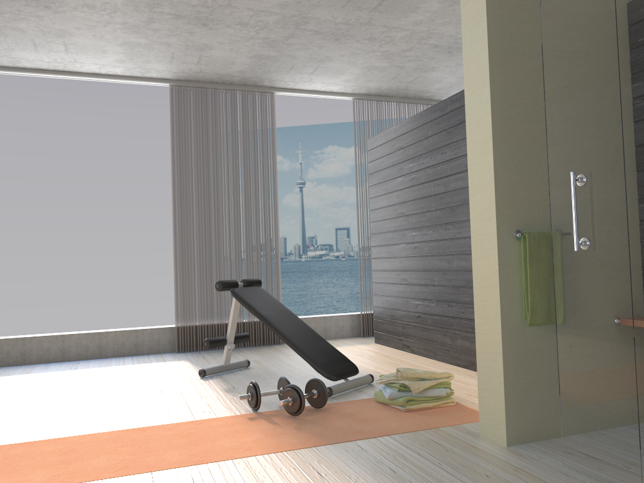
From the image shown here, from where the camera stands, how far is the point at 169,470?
2.37m

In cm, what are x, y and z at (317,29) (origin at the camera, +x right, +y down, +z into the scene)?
(-4, -174, 457)

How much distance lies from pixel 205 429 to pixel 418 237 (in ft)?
8.84

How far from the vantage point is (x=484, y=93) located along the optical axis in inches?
103

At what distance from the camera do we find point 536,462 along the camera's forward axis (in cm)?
231

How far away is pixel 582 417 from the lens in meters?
2.13

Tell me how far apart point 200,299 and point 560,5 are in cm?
440

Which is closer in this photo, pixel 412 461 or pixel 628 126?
pixel 628 126

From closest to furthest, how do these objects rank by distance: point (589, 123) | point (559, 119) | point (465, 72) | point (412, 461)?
point (589, 123)
point (559, 119)
point (412, 461)
point (465, 72)

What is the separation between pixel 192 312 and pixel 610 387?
4388mm

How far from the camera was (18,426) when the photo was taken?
10.3 ft

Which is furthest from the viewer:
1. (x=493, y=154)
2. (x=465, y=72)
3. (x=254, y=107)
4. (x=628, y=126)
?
(x=254, y=107)

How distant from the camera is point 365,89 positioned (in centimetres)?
620

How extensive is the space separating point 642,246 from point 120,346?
15.9ft

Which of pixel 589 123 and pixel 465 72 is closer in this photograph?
pixel 589 123

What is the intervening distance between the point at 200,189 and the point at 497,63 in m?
3.81

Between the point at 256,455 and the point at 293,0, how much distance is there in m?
3.12

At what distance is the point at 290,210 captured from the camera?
36042 mm

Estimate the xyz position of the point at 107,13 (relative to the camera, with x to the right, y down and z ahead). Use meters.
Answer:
(-1.60, -1.70, 4.15)

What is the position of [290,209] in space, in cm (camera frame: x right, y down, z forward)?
(-205, -205, 3607)

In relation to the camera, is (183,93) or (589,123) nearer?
(589,123)

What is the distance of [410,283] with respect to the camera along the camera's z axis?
5.09 m

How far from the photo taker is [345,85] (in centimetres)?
602
